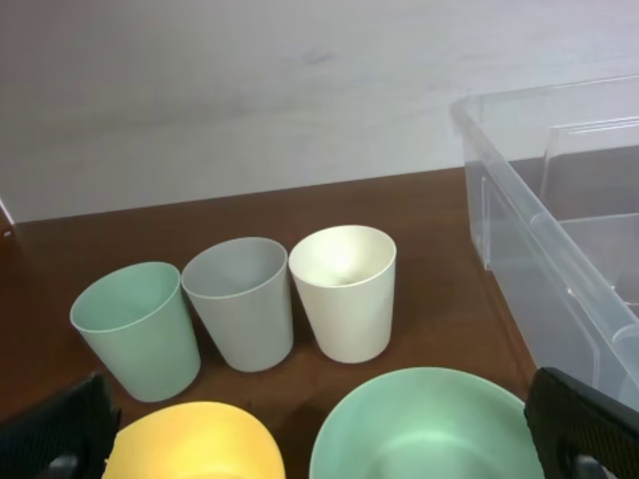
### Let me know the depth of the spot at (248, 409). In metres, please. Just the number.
0.307

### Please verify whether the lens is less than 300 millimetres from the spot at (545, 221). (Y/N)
Y

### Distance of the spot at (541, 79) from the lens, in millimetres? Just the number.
546

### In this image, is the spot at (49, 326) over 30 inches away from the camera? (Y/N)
N

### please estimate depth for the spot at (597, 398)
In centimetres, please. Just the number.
7.5

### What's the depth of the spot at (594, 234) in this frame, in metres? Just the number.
0.411

